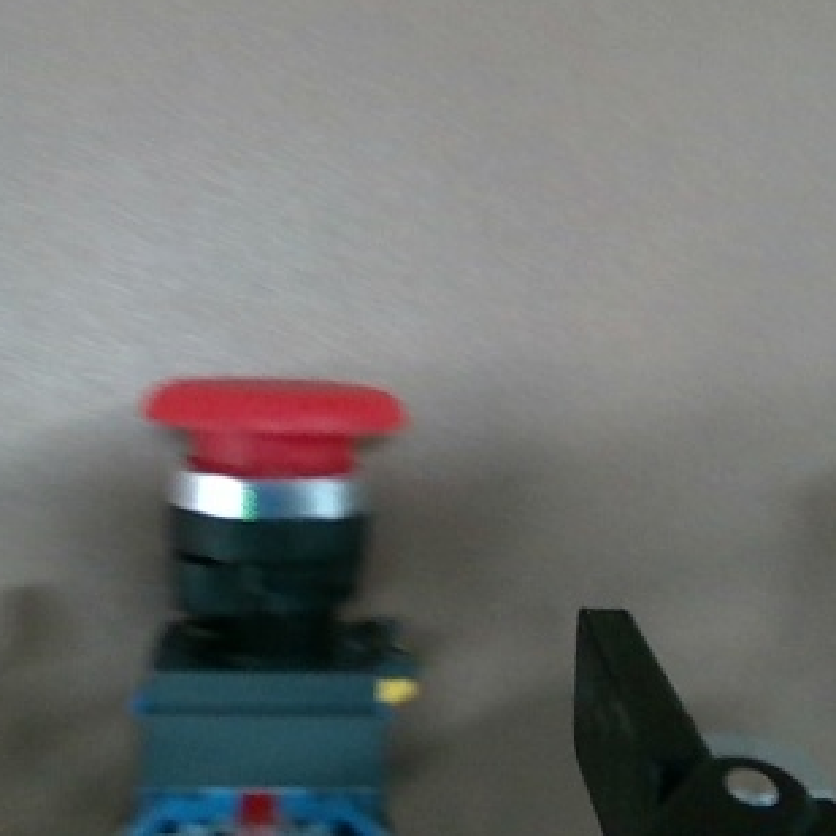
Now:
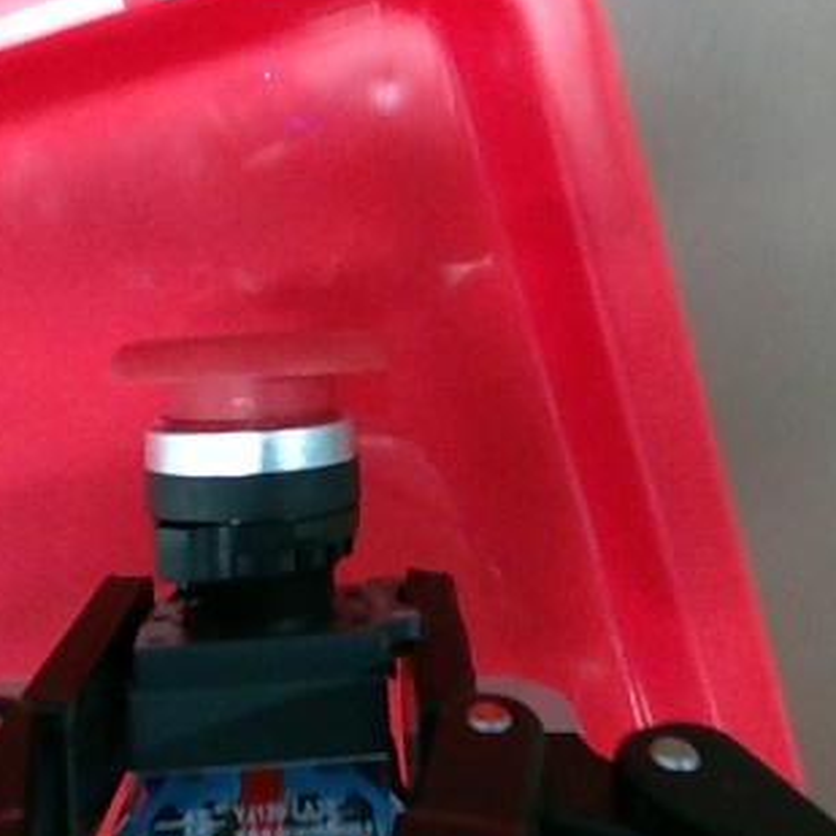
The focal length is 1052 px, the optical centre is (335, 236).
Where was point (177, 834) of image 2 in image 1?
moved
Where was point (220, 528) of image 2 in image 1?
moved
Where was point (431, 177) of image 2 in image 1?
out of view
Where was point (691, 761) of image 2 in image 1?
on the gripper
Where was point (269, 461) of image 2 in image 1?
moved
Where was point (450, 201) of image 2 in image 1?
out of view
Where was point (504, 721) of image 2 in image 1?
on the gripper
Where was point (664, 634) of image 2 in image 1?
out of view
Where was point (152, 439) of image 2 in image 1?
moved
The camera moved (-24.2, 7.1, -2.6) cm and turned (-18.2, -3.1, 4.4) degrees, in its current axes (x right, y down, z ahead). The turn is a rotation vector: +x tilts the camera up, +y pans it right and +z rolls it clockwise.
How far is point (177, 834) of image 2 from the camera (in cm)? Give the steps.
Same point in image 1: it moved, so can't triangulate
Depth ≈ 13.1 cm
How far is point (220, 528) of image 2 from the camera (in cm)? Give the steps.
Same point in image 1: it moved, so can't triangulate
Depth ≈ 13.9 cm
